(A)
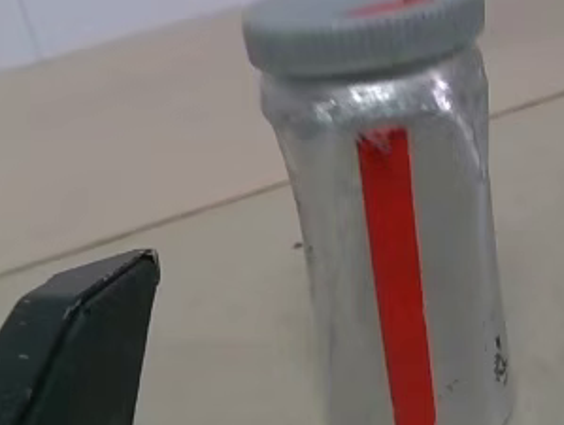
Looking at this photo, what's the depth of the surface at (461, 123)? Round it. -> 16 cm
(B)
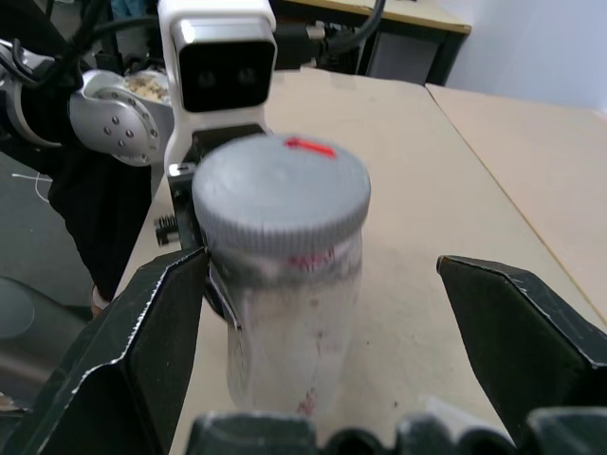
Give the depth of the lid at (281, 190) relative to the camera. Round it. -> 10 cm
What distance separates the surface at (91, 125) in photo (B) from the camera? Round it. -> 25 cm
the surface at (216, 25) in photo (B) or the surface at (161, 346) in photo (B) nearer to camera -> The surface at (161, 346) in photo (B)
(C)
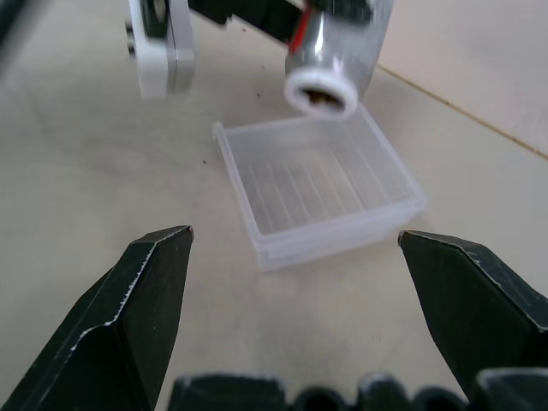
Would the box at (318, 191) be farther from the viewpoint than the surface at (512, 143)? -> Nope
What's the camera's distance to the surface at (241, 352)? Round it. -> 17 cm
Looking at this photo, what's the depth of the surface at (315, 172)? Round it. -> 24 cm
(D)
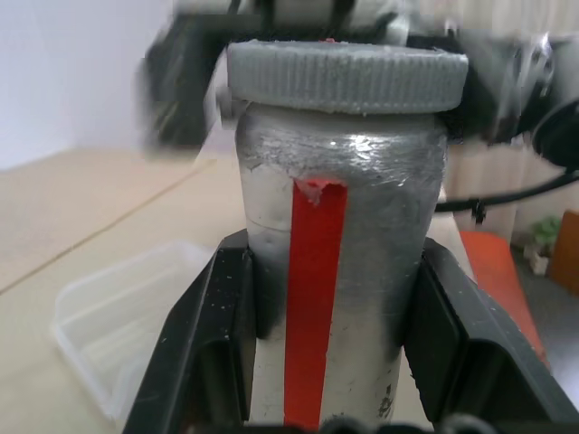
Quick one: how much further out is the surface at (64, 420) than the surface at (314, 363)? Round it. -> 10 cm
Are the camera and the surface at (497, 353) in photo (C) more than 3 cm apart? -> Yep
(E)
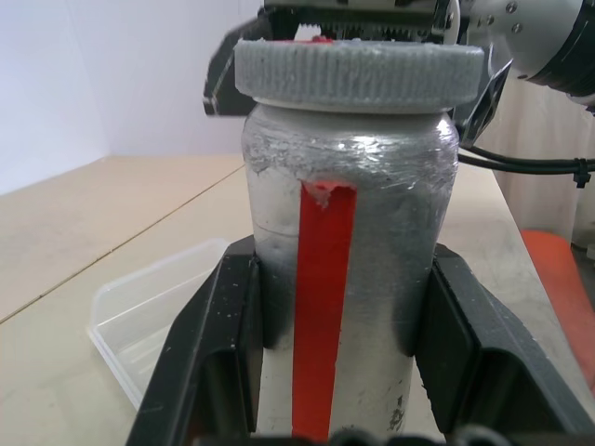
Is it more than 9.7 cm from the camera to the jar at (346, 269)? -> Nope
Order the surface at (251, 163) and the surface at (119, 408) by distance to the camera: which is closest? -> The surface at (251, 163)
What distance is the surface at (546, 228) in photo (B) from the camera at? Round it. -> 40 cm
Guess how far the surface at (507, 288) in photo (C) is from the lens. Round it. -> 6 cm
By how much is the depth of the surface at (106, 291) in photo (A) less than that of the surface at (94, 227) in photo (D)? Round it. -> 32 cm
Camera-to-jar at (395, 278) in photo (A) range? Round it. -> 16 cm
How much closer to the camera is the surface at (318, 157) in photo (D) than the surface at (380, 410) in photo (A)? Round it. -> 12 cm
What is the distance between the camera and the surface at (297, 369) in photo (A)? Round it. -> 22 cm
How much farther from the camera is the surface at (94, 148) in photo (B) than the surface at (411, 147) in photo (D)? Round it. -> 21 cm
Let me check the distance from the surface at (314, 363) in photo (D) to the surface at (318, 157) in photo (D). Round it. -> 5 cm
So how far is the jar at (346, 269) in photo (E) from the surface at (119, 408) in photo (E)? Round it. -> 19 cm
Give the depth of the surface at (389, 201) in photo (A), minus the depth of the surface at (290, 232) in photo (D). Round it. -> 9 cm
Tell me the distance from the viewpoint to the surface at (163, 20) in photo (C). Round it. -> 15 cm
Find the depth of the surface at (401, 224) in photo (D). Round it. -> 7 cm
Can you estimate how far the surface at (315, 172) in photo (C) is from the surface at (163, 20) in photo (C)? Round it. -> 14 cm
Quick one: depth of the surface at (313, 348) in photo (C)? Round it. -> 17 cm
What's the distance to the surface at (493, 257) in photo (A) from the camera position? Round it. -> 18 cm
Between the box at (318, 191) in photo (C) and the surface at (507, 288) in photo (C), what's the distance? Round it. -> 17 cm
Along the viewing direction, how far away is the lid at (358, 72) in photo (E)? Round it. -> 6 cm
